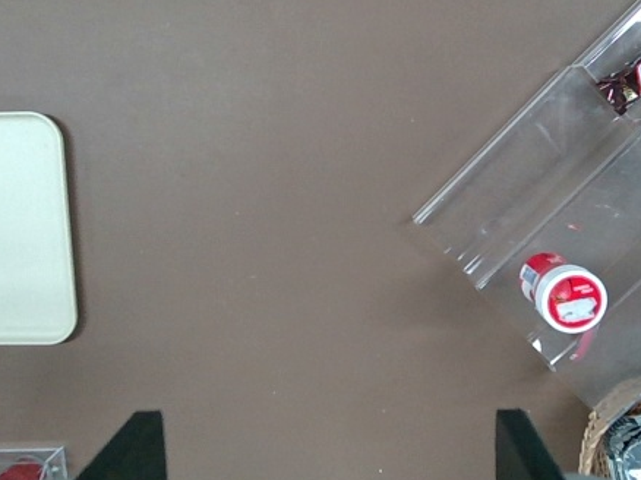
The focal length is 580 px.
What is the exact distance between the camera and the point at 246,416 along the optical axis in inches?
26.62

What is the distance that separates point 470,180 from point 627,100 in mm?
166

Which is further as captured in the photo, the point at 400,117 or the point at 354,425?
the point at 354,425

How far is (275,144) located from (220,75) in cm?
9.1

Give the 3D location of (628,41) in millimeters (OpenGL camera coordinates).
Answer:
(305, 197, -548)

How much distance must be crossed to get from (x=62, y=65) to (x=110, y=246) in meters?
0.197

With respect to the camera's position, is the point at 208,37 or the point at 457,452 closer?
the point at 208,37

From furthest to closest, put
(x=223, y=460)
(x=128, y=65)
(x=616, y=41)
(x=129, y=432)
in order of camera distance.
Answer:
1. (x=223, y=460)
2. (x=128, y=65)
3. (x=616, y=41)
4. (x=129, y=432)

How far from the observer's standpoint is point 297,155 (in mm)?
616

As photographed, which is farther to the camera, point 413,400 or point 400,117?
point 413,400

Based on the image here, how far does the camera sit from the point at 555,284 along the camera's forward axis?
41.0 centimetres

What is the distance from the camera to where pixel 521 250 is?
1.954 ft

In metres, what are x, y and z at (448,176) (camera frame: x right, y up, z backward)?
(0.135, 0.067, -0.601)

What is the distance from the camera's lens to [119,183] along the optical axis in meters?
0.645

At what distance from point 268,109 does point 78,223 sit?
0.243 m

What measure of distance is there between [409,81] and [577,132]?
0.181 metres

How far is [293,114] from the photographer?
60.9cm

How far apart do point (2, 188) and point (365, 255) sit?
1.305 ft

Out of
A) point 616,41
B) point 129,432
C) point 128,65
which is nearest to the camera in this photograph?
point 129,432

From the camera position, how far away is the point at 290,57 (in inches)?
23.55

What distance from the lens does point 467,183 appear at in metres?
0.596

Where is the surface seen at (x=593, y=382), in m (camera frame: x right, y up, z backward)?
(0.284, -0.149, -0.592)

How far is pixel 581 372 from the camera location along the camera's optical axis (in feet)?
1.936
